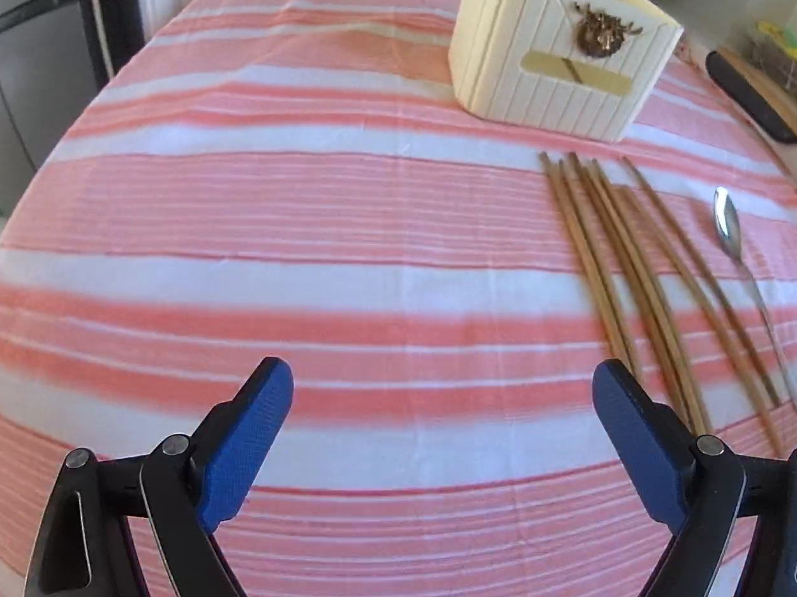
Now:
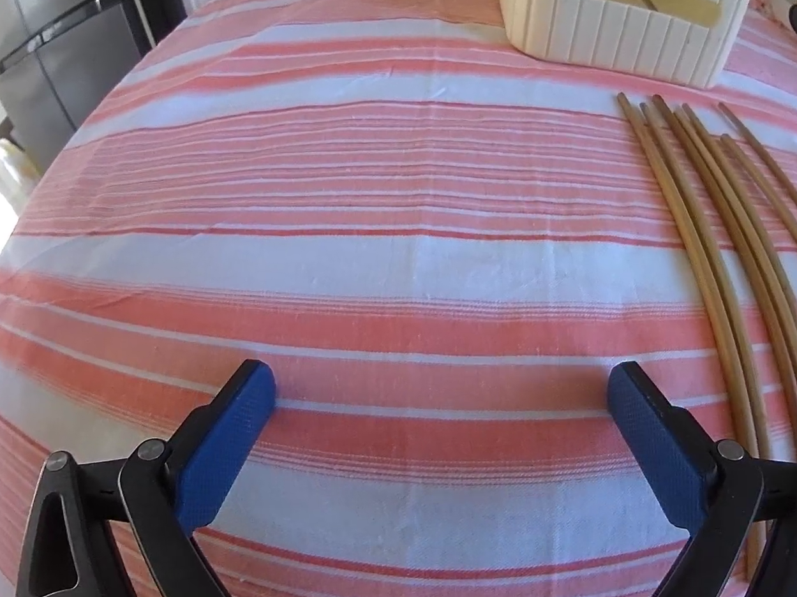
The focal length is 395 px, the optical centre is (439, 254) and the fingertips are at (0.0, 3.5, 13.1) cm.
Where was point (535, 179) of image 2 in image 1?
[479, 224]
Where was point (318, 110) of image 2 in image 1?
[309, 156]
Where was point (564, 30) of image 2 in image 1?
[503, 97]
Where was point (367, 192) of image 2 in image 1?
[358, 230]
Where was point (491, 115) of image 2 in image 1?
[445, 170]
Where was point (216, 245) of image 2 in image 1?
[242, 269]
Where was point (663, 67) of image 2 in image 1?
[580, 126]
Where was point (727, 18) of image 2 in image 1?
[639, 87]
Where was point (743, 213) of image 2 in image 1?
[632, 246]
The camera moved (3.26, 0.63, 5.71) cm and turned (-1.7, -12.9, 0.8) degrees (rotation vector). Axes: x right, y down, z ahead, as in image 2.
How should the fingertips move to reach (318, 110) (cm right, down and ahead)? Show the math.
In image 1: (309, 156)
Lens distortion: small
Without the rotation = (309, 156) rotated by (1.7, 12.9, -0.8) degrees = (400, 149)
Parallax in x = 400 - 318 = 82 px
Pixels from centre = 400 - 439 = -39 px
Depth = (focal length * move right - pixels from centre * move ahead) / parallax = (395 * 3.26 - (-39) * 5.71) / 82 = (1287.7 - (-222.69)) / 82 = 1510.39 / 82 = 18.4 cm
Right of the camera ~ -6.1 cm
Down from the camera ~ -7.3 cm
From the fingertips = (right, down, depth) - fingertips = (-6.1, -7.3, 18.4) - (0.0, 3.5, 13.1) = (-6.1, -10.8, 5.3) cm
Between the fingers? no
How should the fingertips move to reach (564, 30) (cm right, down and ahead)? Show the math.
In image 1: (503, 97)
Lens distortion: too large to triangulate
Depth by eye ~ 19.8 cm
Right of the camera ~ 7.4 cm
Down from the camera ~ -13.2 cm
From the fingertips = (right, down, depth) - fingertips = (7.4, -13.2, 19.8) - (0.0, 3.5, 13.1) = (7.4, -16.7, 6.7) cm
Between the fingers? no
